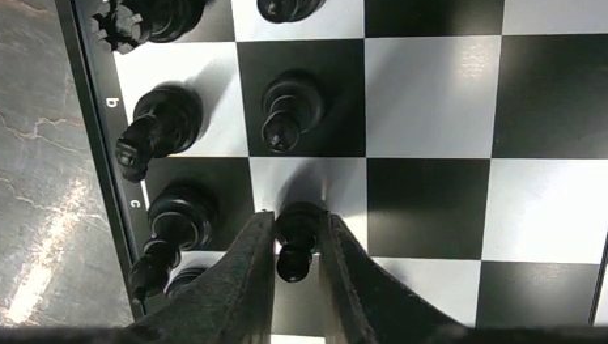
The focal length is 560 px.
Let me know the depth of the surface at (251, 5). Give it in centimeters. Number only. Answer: 13.5
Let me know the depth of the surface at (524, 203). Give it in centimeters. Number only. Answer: 14.8
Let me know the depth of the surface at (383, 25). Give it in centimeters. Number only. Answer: 13.2
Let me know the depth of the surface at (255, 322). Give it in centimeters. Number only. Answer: 9.2
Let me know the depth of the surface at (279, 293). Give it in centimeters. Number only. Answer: 17.4
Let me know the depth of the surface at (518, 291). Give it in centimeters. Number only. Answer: 16.1
